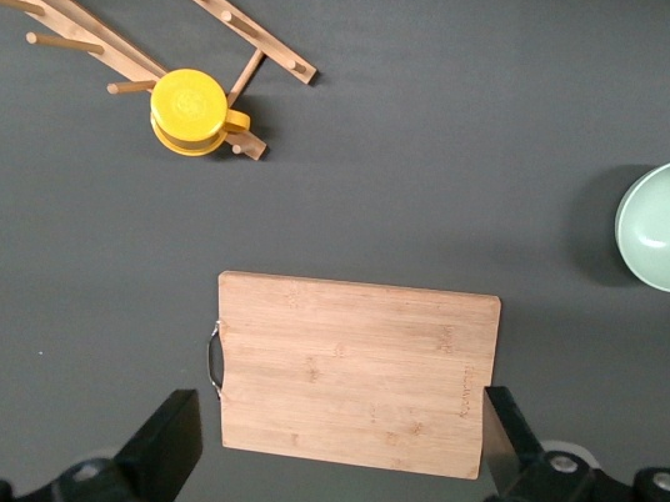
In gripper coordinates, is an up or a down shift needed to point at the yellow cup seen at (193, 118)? up
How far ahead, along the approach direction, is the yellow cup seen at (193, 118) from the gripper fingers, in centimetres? about 29.1 centimetres
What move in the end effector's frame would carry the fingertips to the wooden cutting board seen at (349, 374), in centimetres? 2.0 centimetres left, 13.9 centimetres down, 40.6 centimetres forward
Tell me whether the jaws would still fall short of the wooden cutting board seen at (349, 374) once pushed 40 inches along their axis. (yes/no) no
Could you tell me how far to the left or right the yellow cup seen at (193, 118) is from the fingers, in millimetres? 155 millimetres left
